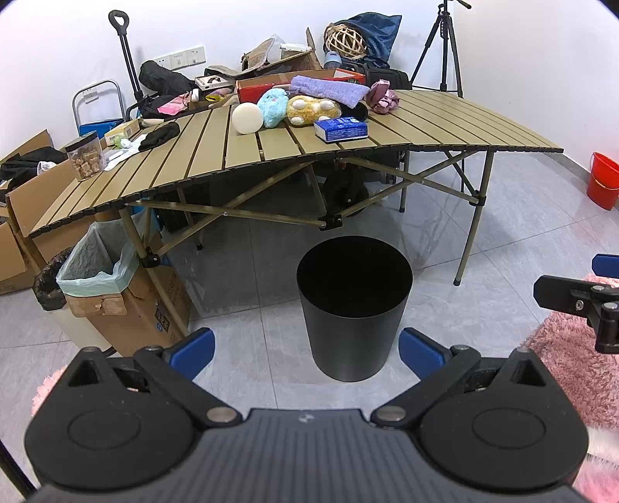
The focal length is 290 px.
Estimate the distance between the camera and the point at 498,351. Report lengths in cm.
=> 63.8
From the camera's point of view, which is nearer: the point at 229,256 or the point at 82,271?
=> point at 82,271
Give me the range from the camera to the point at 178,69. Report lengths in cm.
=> 108.0
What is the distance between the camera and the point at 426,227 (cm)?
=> 105.7
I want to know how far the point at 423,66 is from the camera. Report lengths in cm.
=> 129.1
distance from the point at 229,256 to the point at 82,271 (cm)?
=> 53.9
